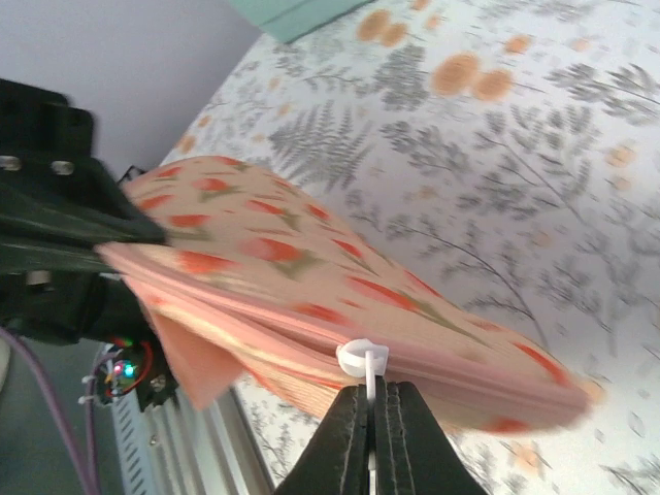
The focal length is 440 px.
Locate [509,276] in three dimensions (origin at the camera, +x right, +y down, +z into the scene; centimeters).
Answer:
(11.2, 1.8, 26.6)

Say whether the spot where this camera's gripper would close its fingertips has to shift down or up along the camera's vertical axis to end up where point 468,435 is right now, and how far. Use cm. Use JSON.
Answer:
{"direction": "down", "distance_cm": 7.3}

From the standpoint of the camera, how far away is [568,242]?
25.1cm

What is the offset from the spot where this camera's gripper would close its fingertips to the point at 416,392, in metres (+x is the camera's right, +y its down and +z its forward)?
(0.005, -0.007, -0.011)

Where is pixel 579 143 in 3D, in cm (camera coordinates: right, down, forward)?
(16.0, -6.7, 26.9)

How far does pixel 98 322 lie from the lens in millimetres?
434

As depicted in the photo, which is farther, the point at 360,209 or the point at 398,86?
the point at 398,86

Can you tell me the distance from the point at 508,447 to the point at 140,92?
0.649 meters

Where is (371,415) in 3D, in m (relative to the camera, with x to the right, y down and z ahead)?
(0.008, 0.030, 0.078)

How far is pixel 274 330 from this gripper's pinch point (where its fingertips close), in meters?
0.035

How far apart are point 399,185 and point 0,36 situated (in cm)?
52.5

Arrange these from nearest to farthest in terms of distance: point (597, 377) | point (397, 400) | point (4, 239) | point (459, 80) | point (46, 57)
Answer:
point (397, 400) < point (4, 239) < point (597, 377) < point (459, 80) < point (46, 57)

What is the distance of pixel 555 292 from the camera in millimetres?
245

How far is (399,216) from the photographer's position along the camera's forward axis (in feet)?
1.120

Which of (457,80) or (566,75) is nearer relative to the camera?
(566,75)

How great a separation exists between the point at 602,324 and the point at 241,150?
424mm

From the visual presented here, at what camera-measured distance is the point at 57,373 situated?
0.590 metres

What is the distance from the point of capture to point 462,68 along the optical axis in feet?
1.176

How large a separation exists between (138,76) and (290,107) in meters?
0.277

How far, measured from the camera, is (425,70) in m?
0.386

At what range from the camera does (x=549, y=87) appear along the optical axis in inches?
11.77

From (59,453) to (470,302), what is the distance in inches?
19.45

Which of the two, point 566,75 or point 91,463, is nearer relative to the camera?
point 566,75

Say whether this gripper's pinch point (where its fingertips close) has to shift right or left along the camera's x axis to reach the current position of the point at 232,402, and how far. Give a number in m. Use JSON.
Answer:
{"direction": "left", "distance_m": 0.092}

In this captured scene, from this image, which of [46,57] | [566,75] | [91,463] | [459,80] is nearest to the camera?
[566,75]

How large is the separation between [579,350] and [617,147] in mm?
125

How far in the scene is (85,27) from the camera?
586 mm
